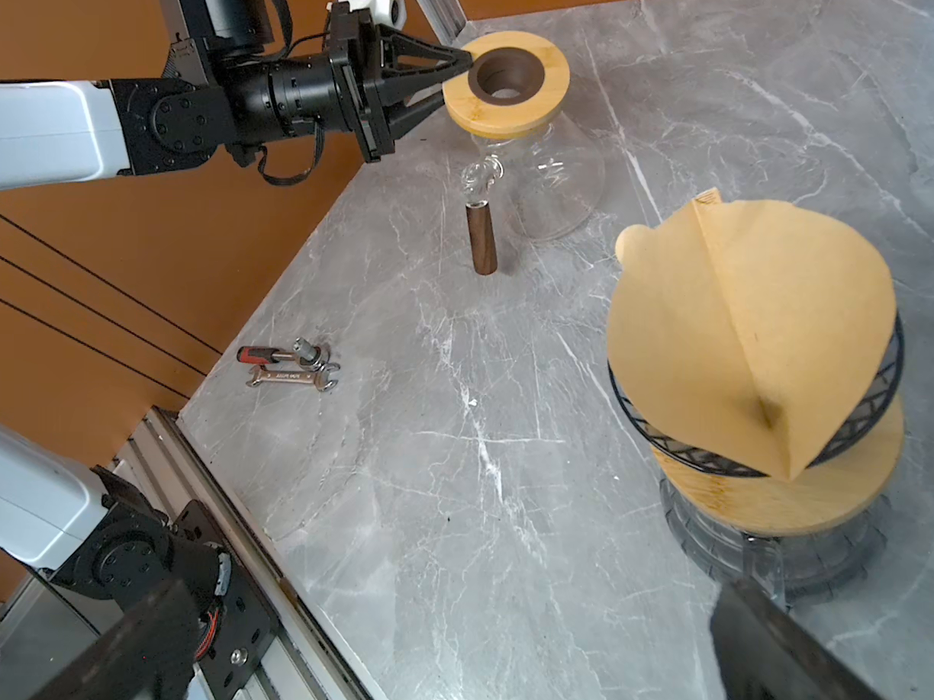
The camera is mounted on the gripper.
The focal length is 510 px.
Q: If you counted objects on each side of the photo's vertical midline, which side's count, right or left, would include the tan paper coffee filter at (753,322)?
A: right
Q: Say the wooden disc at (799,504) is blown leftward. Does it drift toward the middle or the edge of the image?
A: the middle
